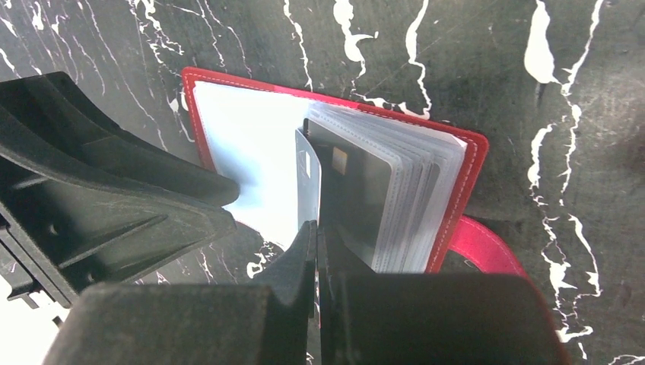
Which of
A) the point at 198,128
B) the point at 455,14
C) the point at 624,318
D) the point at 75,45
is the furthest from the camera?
the point at 75,45

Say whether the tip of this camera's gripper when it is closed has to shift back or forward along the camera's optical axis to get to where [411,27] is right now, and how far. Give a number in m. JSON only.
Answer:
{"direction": "back", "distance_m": 0.022}

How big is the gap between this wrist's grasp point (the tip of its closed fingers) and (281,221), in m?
0.06

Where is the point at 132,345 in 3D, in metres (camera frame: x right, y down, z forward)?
(-0.017, 0.014, 0.030)

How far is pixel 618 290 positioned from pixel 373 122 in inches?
5.04

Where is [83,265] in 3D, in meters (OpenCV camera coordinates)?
(-0.115, 0.038, 0.157)

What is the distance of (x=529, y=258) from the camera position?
151 millimetres

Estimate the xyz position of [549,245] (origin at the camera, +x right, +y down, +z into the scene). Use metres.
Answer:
(0.100, 0.026, 0.144)

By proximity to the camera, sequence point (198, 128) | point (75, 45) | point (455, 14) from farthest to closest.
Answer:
point (75, 45)
point (198, 128)
point (455, 14)

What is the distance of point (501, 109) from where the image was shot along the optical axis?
127mm

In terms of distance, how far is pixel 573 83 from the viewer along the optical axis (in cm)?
11.3

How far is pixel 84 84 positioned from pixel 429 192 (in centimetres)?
25.5

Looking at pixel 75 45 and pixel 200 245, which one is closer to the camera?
pixel 200 245

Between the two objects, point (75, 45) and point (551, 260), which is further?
point (75, 45)

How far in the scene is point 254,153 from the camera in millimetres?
187

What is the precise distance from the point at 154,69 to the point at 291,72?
0.10m

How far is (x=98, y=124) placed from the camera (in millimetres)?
182

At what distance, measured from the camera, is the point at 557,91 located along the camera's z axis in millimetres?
116

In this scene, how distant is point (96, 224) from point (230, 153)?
0.248ft

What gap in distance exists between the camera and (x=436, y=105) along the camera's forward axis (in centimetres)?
13.7

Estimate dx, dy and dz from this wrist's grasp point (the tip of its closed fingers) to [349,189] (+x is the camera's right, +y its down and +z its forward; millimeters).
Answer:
(19, -16, -6)

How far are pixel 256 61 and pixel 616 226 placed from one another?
173 mm

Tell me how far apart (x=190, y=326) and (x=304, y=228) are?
0.328 feet

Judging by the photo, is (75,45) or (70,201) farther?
(75,45)

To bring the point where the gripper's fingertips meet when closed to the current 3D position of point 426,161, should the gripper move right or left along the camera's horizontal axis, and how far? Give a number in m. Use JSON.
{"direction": "right", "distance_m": 0.048}

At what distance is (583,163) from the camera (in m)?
0.12

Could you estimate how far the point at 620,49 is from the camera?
0.341ft
